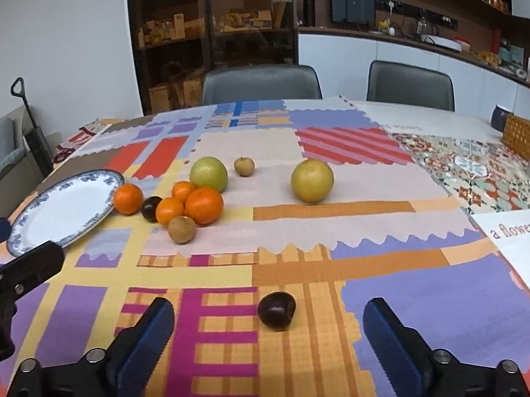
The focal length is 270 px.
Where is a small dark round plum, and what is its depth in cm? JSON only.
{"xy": [275, 308], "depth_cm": 17.9}
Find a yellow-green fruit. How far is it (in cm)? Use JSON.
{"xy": [312, 178], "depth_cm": 28.5}
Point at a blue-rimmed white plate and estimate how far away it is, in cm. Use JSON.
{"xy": [64, 212], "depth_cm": 31.6}
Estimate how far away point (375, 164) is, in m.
0.387
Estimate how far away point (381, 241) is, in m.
0.254
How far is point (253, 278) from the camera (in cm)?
22.6
